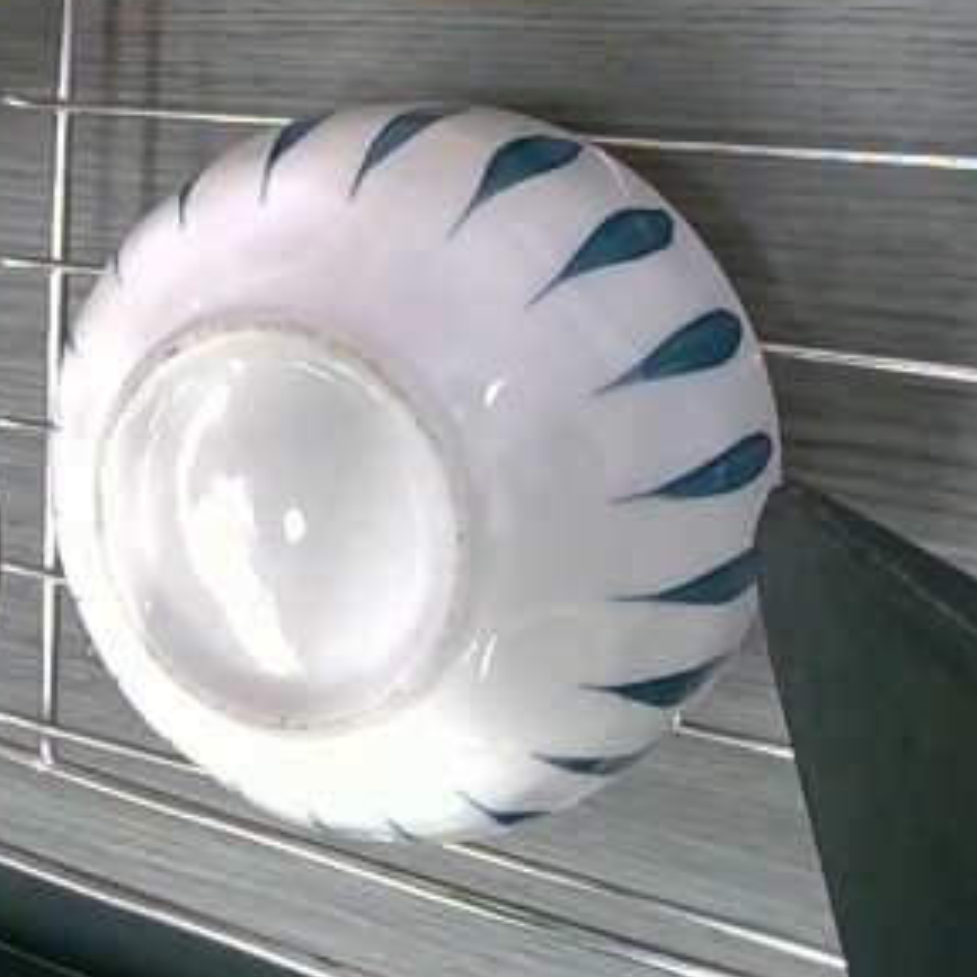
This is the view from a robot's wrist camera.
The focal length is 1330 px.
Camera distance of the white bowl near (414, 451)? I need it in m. ~0.160 m
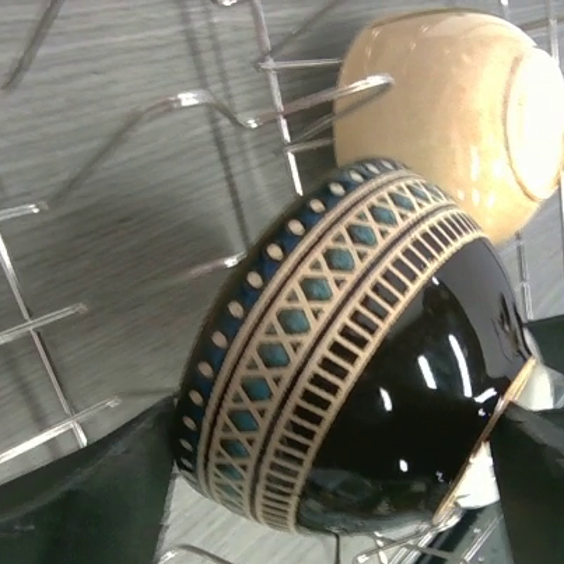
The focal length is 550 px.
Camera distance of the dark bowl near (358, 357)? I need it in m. ~0.106 m
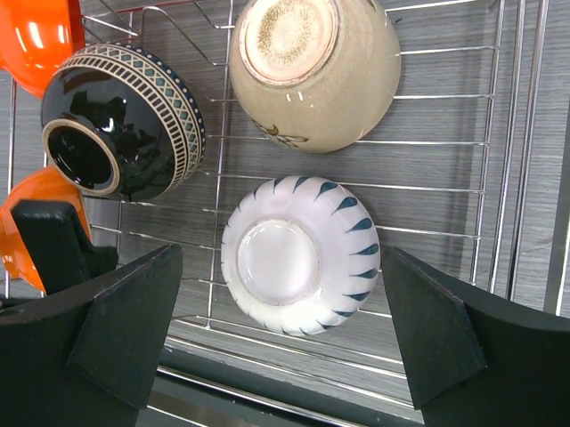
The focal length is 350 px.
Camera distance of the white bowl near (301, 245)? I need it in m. ~0.205 m
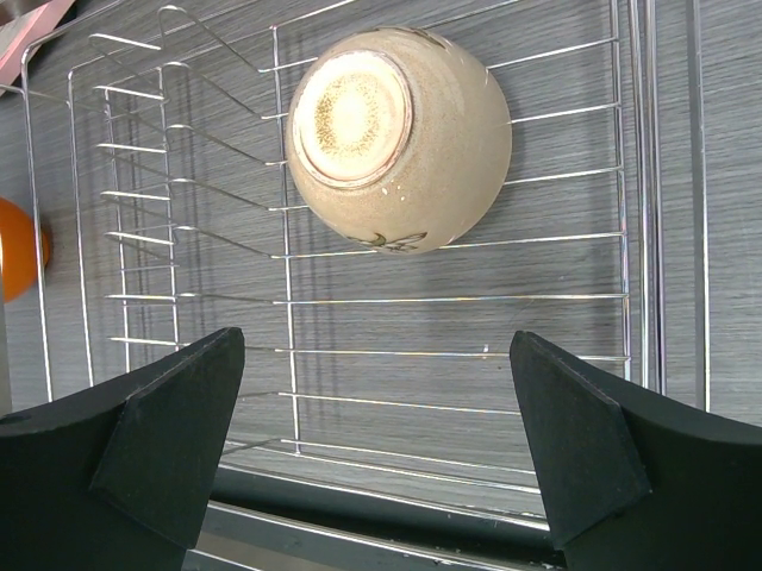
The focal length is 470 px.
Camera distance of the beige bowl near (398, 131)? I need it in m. ~0.190 m
